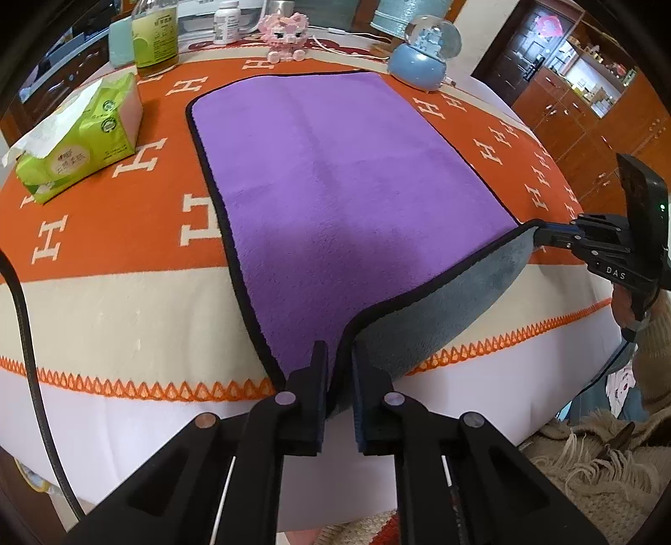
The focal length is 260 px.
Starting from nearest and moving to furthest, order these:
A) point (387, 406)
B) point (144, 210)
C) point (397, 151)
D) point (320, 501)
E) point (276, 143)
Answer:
1. point (387, 406)
2. point (320, 501)
3. point (144, 210)
4. point (276, 143)
5. point (397, 151)

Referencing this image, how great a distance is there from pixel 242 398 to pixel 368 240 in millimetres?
130

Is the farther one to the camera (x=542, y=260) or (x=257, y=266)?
(x=542, y=260)

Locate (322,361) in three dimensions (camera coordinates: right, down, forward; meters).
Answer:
(-0.005, 0.032, 0.103)

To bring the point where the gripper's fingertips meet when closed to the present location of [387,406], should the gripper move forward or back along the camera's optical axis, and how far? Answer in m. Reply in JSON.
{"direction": "back", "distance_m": 0.057}

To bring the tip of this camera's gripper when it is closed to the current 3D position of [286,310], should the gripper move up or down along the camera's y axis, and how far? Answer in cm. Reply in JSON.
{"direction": "up", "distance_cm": 2.0}

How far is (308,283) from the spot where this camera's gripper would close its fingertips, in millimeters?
45

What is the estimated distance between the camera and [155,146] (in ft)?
0.565

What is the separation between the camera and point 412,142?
243 mm

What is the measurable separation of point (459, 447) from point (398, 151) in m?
0.249

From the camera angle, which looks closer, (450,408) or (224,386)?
(224,386)

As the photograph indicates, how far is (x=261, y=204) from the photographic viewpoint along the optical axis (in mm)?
167

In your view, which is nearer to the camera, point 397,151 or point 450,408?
point 450,408

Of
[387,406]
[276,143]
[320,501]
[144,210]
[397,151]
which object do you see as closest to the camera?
[387,406]

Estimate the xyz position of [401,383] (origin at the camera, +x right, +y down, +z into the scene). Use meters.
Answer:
(0.042, 0.063, 0.151)

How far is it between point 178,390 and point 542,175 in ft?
2.050

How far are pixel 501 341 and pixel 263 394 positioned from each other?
0.189m

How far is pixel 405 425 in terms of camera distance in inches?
2.56

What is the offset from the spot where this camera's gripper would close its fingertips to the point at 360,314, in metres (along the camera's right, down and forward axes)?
(0.016, -0.017, 0.018)

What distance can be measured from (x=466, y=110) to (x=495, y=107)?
21.0 centimetres

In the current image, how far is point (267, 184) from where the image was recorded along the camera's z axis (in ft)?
0.571

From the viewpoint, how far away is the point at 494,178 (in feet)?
0.900

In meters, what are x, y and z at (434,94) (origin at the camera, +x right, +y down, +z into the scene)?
(0.181, -0.340, 0.346)

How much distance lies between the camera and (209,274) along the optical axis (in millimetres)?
147

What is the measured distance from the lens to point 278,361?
135mm

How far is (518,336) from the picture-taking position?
188mm

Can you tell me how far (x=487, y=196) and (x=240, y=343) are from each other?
28.5cm
